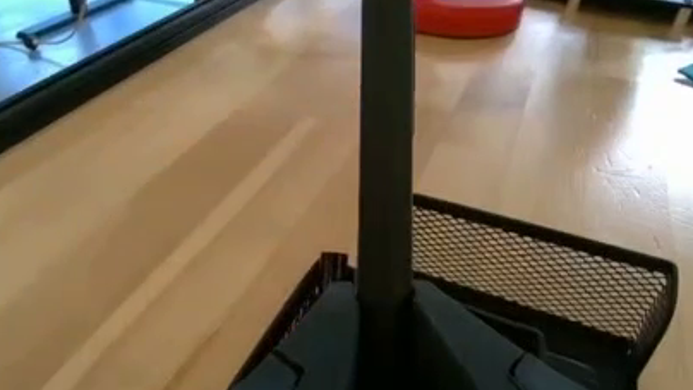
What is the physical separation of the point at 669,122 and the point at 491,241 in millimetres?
266

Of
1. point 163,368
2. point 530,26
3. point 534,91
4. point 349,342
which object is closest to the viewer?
point 349,342

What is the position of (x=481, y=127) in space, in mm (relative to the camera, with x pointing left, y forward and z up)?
(-94, 398, 47)

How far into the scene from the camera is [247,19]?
0.538m

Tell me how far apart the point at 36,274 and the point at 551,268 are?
23.0cm

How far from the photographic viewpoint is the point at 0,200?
29.3cm

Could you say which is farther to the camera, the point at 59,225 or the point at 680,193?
the point at 680,193

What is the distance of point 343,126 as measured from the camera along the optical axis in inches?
15.23

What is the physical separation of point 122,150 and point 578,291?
0.882 ft

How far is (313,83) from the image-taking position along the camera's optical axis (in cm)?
43.6

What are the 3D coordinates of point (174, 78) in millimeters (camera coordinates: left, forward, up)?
(135, 428, 91)

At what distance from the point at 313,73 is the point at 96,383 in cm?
30.5

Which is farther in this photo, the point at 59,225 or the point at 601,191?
the point at 601,191

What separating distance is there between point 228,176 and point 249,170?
0.043ft

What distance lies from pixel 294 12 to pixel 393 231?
1.668ft

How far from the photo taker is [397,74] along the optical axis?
10.0 cm

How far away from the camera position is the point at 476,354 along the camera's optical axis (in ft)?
0.245

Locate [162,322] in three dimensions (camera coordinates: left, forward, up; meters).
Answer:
(0.080, 0.235, -0.055)

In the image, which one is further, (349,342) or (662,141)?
(662,141)

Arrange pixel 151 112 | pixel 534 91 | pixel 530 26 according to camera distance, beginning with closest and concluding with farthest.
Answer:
pixel 151 112 → pixel 534 91 → pixel 530 26

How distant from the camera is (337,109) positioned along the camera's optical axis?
40.5 cm

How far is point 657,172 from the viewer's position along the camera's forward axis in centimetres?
36.6

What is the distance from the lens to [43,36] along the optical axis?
2.535m
